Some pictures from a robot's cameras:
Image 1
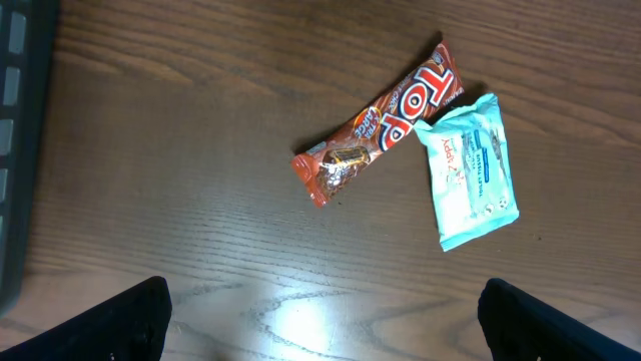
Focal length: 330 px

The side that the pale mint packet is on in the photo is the right.
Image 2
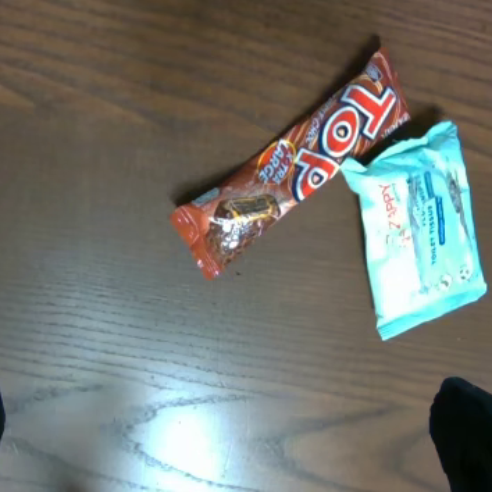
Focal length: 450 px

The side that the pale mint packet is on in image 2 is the right.
